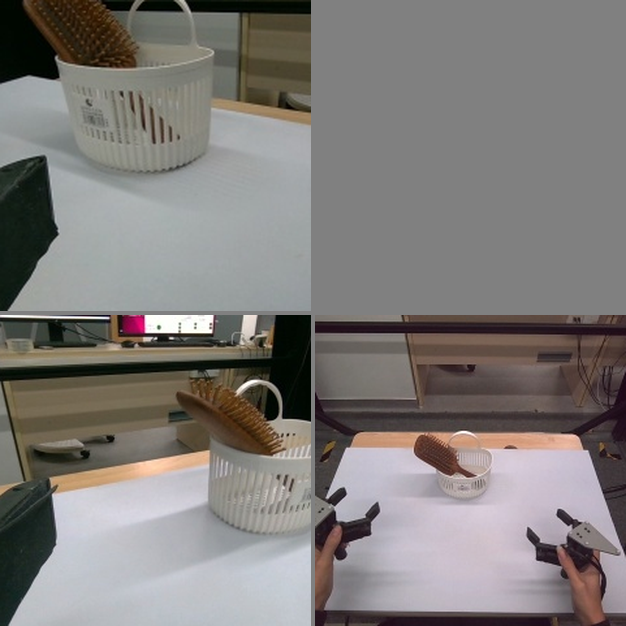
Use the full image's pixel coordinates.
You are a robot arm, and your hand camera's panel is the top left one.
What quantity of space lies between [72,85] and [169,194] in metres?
0.132

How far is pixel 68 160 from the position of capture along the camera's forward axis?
0.362 meters

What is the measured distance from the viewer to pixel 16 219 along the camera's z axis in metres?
0.078

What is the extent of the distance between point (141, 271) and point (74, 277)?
0.042m

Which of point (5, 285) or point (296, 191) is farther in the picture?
point (296, 191)

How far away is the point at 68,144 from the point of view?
0.397m

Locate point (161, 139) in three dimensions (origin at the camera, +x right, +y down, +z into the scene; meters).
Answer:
(0.006, -0.014, 0.308)

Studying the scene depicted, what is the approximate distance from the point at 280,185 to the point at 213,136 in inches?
4.64

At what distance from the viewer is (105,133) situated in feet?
1.029

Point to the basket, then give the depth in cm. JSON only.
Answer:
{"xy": [141, 116], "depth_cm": 29.4}

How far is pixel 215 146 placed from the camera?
369 mm

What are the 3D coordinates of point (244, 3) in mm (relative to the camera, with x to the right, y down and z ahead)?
(291, -494, 1073)

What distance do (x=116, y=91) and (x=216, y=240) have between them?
14.3 cm

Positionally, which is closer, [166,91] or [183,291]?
[183,291]

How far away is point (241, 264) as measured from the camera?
8.50 inches

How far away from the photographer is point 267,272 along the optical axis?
208mm

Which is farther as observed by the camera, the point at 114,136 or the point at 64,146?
the point at 64,146

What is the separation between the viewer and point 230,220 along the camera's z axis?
0.255m
